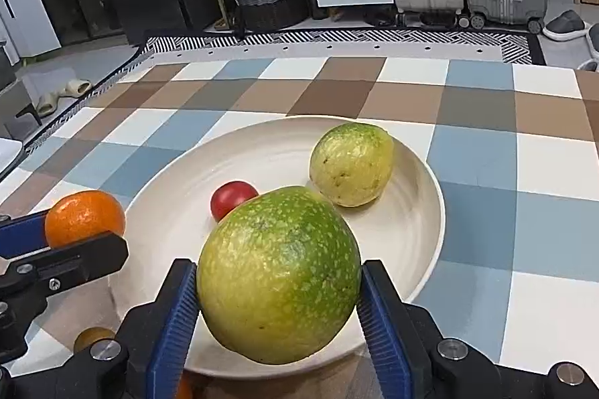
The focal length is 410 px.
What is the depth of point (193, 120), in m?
0.440
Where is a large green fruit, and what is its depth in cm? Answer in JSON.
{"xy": [278, 265], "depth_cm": 10.5}
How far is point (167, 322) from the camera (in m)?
0.088
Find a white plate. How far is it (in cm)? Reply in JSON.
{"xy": [170, 223], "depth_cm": 29.6}
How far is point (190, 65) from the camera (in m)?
0.581
